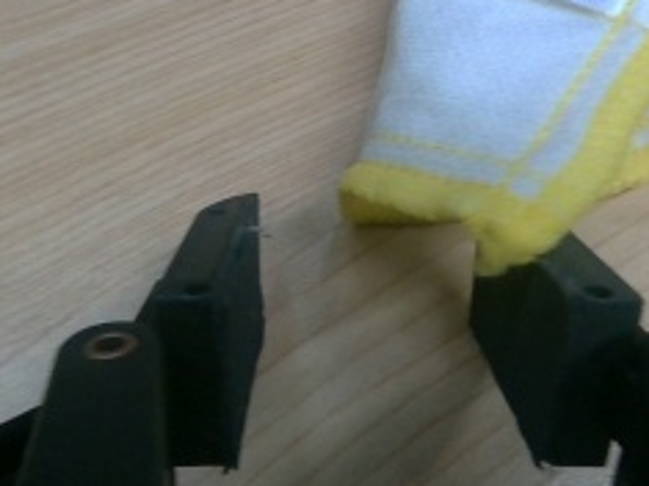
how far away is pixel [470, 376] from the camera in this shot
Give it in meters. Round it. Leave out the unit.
0.10
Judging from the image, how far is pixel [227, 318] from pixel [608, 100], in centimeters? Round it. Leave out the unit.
6
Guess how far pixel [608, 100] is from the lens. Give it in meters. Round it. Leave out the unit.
0.08
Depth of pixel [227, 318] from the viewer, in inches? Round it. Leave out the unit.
3
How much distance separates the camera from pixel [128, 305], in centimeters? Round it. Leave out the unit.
11
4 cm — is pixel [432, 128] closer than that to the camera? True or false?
False
